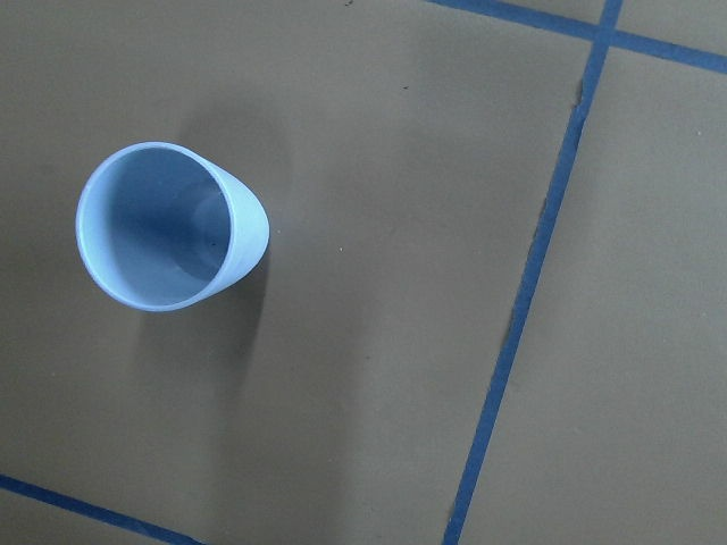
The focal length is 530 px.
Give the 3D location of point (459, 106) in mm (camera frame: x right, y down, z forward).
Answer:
(60, -104, 332)

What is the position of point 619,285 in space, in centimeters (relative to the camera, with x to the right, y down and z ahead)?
(16.0, 0.9, 33.0)

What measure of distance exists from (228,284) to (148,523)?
0.21 metres

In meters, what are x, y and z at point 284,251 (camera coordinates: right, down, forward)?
(-0.053, -0.013, 0.347)

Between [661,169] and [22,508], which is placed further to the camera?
[22,508]

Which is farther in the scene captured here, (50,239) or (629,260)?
(50,239)

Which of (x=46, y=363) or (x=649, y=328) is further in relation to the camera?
(x=46, y=363)

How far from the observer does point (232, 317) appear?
0.35m

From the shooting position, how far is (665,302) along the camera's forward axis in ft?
1.08

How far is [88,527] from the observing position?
369mm

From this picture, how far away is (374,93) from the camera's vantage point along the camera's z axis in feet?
1.10

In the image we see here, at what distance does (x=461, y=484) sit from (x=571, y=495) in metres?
0.07

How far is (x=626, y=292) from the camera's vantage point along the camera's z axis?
33.0 cm

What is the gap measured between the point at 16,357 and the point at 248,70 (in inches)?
10.05

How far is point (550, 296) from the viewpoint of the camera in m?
0.33

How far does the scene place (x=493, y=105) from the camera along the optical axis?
12.99 inches

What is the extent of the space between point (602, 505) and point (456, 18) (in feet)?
1.06

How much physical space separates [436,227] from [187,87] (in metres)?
0.19

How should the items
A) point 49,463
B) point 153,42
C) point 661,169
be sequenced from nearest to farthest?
1. point 661,169
2. point 153,42
3. point 49,463

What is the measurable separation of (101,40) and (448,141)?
239mm

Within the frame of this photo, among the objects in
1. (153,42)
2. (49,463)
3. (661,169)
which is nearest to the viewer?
(661,169)

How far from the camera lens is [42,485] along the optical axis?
0.37 m

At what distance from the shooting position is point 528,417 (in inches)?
13.36
